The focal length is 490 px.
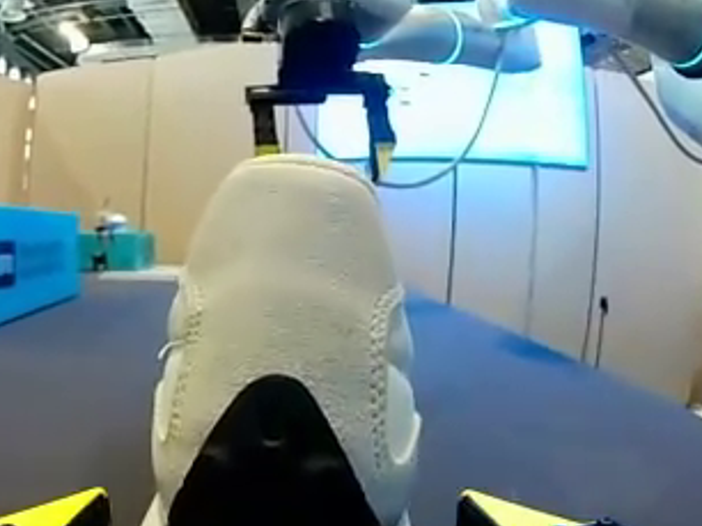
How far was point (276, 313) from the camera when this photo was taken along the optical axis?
9.2cm

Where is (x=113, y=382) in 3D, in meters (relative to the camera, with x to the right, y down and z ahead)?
(-0.169, 0.084, 0.310)

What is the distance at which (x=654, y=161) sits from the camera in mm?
2303

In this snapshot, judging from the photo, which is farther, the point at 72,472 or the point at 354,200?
the point at 72,472

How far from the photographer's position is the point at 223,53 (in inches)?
89.41

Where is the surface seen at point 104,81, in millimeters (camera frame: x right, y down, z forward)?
(-1317, -1043, 2304)

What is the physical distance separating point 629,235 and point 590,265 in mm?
302

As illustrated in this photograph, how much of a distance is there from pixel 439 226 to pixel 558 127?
864mm

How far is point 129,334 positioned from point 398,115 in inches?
59.85

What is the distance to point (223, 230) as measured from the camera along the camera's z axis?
97mm

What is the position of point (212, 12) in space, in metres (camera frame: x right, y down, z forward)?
(-1.664, -3.275, 5.490)

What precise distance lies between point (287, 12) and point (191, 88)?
2130 mm

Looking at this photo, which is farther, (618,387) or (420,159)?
(420,159)

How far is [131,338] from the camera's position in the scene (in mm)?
448

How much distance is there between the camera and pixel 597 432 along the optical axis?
10.82 inches

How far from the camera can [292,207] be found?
97mm

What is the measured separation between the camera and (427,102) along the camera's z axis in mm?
1768

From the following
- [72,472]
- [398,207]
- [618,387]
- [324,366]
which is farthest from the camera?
[398,207]

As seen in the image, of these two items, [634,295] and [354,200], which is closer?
[354,200]

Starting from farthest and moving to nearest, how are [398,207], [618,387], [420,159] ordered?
[398,207]
[420,159]
[618,387]

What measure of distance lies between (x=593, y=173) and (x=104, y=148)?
102.30 inches

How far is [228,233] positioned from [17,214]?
550 mm

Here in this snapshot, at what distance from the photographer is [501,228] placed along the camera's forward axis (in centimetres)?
231.3
